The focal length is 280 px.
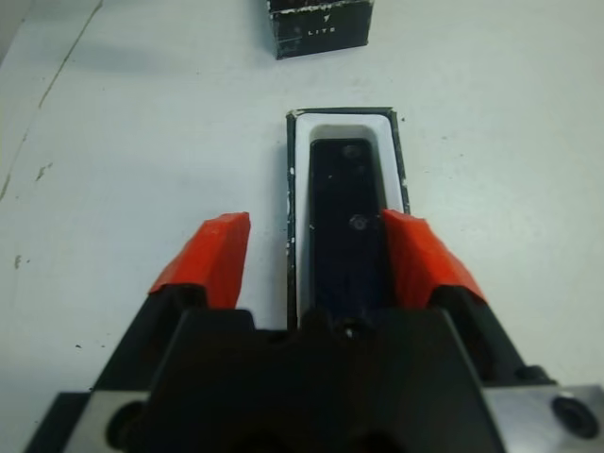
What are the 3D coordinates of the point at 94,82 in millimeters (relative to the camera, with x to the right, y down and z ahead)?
(-133, -99, 170)

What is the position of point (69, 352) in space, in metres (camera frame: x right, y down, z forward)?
(-0.115, 0.051, 0.131)

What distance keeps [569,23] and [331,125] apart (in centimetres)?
16.4

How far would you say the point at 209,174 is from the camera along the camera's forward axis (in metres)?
0.148

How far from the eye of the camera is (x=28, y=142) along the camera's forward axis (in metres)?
0.163

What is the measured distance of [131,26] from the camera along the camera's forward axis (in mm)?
179

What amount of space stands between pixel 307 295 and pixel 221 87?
13.2cm

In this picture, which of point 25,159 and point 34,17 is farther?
point 34,17

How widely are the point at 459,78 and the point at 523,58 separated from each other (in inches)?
1.54

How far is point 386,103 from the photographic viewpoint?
0.152 m

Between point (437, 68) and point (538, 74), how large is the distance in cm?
5.4

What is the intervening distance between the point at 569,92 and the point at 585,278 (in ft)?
0.328

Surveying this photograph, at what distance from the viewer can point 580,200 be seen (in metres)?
0.131

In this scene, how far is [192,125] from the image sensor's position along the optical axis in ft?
0.513

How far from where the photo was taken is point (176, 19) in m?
0.176

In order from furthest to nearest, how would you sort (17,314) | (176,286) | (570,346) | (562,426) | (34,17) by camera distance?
(34,17) → (17,314) → (570,346) → (176,286) → (562,426)

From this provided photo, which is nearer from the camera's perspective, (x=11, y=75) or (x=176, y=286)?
(x=176, y=286)

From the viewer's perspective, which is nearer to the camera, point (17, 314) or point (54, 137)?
point (17, 314)

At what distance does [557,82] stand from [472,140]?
0.061m

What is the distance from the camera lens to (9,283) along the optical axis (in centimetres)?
14.2

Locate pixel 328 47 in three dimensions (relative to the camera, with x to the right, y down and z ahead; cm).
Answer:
(1.0, -11.2, 16.0)

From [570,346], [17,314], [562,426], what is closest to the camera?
[562,426]

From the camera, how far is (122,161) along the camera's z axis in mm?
154
